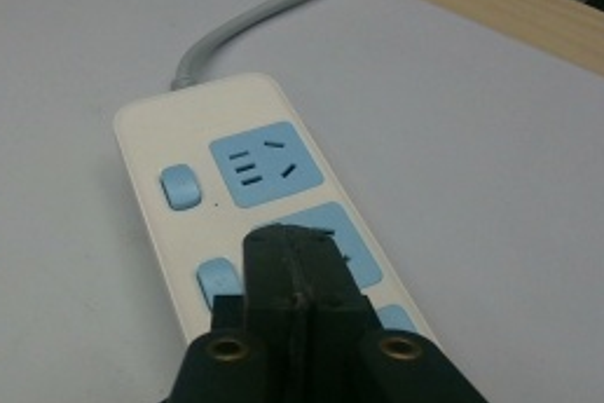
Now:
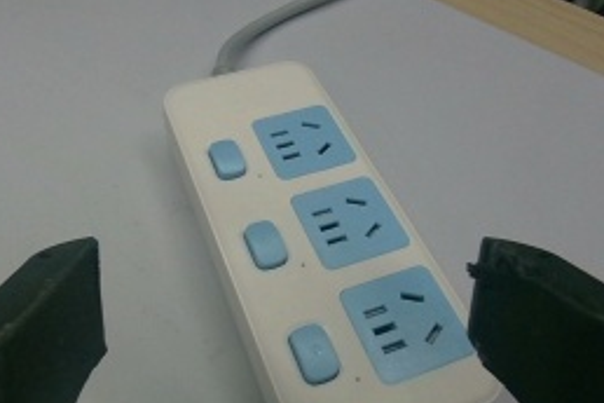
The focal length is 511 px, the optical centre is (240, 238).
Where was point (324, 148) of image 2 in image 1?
[288, 171]
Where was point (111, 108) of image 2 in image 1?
[64, 128]
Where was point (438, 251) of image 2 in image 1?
[419, 279]
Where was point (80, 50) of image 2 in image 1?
[33, 63]
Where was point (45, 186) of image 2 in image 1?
out of view
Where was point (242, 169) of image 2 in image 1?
[197, 198]
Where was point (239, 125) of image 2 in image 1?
[196, 147]
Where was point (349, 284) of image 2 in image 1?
hidden
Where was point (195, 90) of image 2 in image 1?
[148, 108]
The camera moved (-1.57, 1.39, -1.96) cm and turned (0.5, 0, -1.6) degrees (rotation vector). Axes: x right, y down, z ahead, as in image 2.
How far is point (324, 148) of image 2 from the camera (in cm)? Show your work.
In image 1: (288, 171)
Lens distortion: small
With the camera's turn undone = (288, 171) rotated by (-0.5, 0, 1.6) degrees = (290, 177)
Shift in x = 290 − 324 = -34 px
Pixels from centre = 290 − 240 = 50 px
Depth = (focal length × move right − pixels from centre × move ahead) ÷ shift = (511 × (-1.57) − 50 × (-1.96)) ÷ (-34) = (-802.27 − (-98)) ÷ (-34) = -704.27 ÷ (-34) = 20.7 cm
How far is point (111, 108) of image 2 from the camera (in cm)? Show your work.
In image 1: (64, 128)
Lens distortion: small
With the camera's turn undone = (64, 128) rotated by (-0.5, 0, 1.6) degrees = (67, 128)
Shift in x = 67 − 111 = -44 px
Pixels from centre = 67 − 240 = -173 px
Depth = (focal length × move right − pixels from centre × move ahead) ÷ shift = (511 × (-1.57) − (-173) × (-1.96)) ÷ (-44) = (-802.27 − 339.08) ÷ (-44) = -1141.35 ÷ (-44) = 25.9 cm
